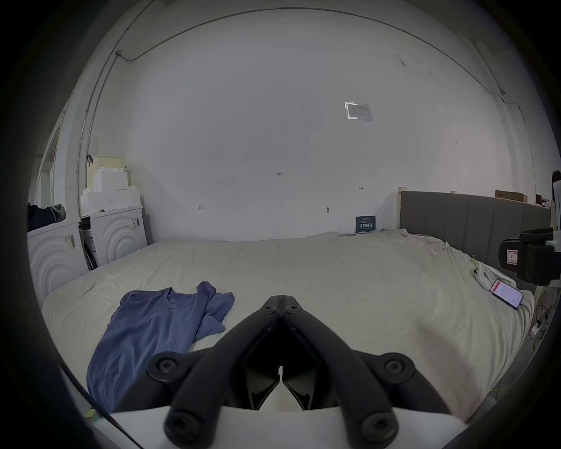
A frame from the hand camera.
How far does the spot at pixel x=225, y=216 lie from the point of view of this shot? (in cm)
122.9 centimetres
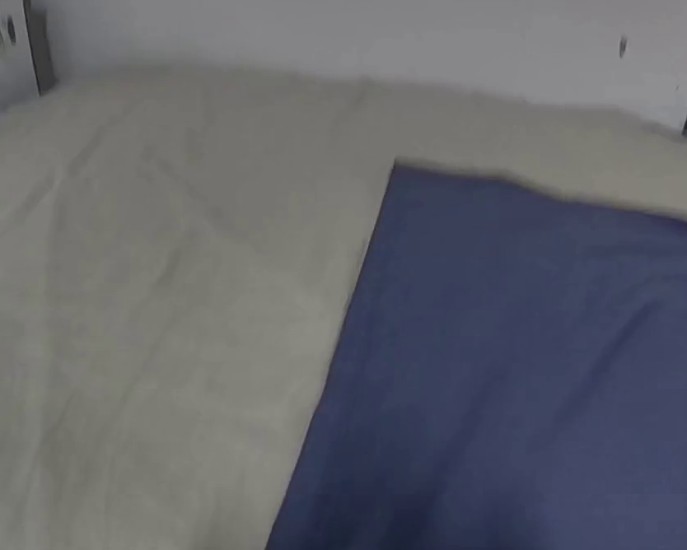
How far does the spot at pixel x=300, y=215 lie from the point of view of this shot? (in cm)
43.3 centimetres
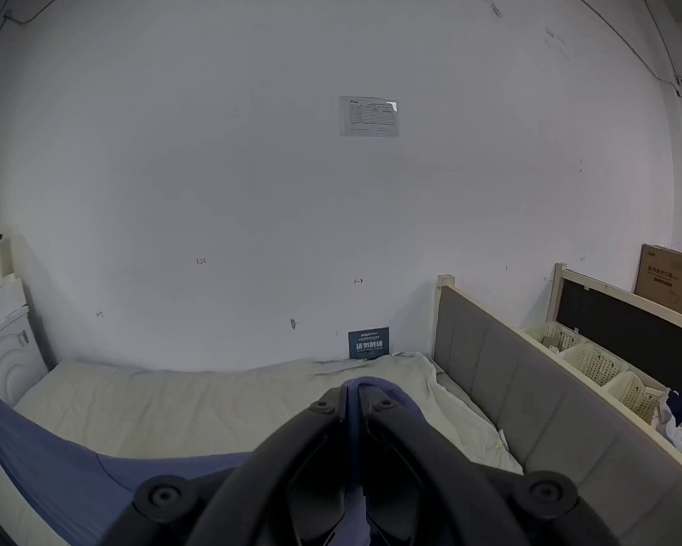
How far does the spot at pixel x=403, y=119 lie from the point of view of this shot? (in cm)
88.4 centimetres
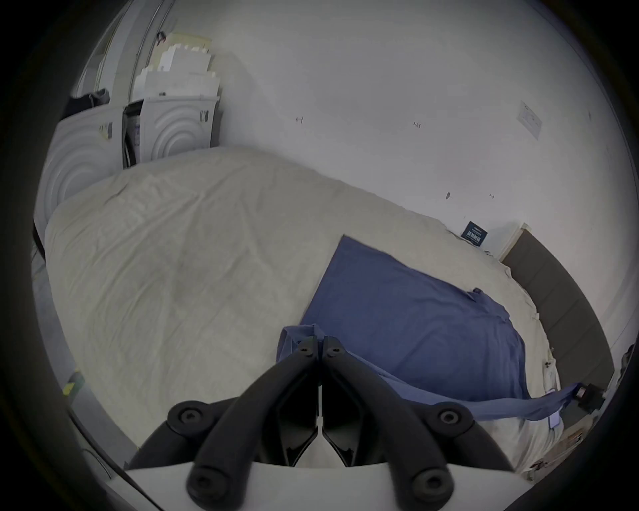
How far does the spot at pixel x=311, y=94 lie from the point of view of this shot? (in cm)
82.7 centimetres
